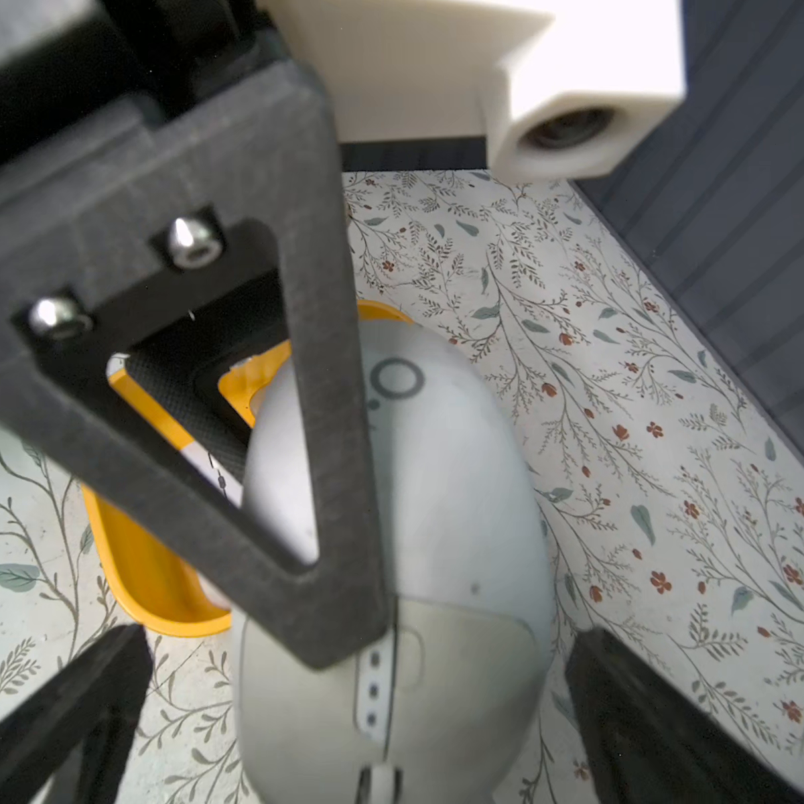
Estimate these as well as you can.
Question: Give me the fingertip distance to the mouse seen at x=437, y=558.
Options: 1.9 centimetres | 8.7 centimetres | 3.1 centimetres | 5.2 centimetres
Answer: 3.1 centimetres

